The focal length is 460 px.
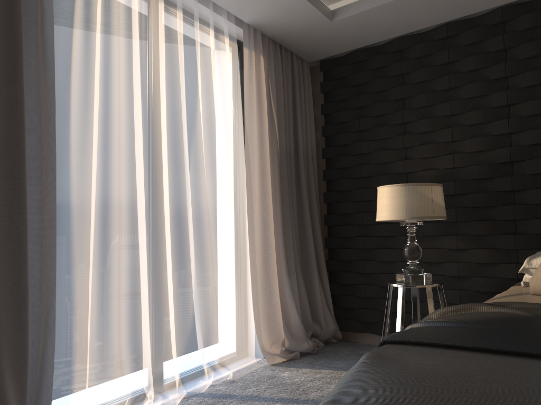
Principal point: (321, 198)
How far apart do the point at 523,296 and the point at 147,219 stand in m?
2.02

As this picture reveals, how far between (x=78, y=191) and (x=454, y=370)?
1.82 metres

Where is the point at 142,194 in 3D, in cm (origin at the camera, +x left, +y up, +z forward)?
(95, 2, 247)

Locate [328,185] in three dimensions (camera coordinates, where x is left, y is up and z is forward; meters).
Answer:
(-0.06, 0.11, 4.14)

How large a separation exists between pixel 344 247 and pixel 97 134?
7.51ft

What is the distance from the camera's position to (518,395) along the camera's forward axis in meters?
1.14

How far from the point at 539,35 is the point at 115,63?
267 centimetres

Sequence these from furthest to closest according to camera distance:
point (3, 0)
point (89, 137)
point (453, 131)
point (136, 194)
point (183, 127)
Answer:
point (453, 131)
point (183, 127)
point (136, 194)
point (89, 137)
point (3, 0)

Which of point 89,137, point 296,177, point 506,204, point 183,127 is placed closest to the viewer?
point 89,137

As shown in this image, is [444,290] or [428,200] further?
[444,290]

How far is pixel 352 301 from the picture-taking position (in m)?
3.90

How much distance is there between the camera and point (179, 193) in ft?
9.05

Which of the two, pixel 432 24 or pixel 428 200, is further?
pixel 432 24

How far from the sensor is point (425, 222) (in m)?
3.54

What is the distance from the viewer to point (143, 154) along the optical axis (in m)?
2.60

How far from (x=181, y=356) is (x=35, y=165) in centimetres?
140

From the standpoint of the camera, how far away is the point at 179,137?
9.08 feet

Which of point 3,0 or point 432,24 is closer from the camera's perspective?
point 3,0

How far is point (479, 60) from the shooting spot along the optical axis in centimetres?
333

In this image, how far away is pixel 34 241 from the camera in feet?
6.23

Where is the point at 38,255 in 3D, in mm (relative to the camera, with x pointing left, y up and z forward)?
(1159, -236, 1900)

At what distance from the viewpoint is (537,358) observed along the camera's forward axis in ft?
4.20

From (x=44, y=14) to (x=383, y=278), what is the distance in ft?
9.20
